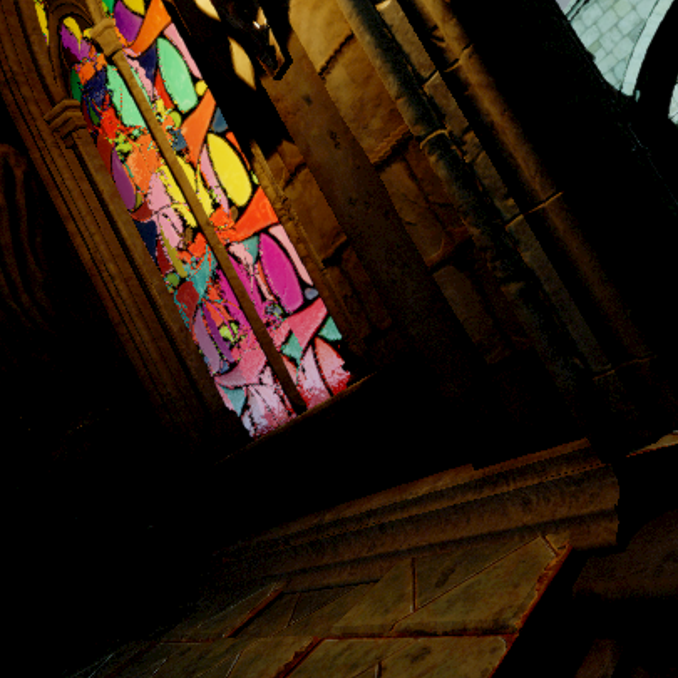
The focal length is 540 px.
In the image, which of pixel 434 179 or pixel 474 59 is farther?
pixel 434 179

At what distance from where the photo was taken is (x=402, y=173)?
1.68 metres

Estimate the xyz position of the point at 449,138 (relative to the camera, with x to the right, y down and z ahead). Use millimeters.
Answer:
(322, -584, 1473)

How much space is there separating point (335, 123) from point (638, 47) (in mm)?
14544

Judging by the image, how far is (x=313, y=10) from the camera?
1.73 m

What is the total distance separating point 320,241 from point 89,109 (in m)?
2.82

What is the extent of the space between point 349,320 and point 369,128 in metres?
0.79

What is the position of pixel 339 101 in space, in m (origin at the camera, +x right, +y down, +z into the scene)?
(0.01, -0.81, 1.76)

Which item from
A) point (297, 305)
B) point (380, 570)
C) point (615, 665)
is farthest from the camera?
point (297, 305)

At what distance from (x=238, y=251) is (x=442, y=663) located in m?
16.6

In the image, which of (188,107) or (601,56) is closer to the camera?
(188,107)

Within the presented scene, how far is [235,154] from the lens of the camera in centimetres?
648

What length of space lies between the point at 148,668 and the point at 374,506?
131 centimetres

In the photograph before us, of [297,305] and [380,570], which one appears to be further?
[297,305]

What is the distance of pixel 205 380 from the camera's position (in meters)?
3.80

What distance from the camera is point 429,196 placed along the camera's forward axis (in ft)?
5.32

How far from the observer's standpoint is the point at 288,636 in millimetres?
1904

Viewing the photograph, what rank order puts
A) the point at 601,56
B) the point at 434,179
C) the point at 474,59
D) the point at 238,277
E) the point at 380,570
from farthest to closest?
the point at 601,56, the point at 238,277, the point at 380,570, the point at 434,179, the point at 474,59

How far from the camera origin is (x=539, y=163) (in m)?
1.34

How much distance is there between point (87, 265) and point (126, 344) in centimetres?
62

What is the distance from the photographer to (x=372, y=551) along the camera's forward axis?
7.13 ft

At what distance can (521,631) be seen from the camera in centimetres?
118

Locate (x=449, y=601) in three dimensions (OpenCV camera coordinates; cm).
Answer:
(31, 69, 146)
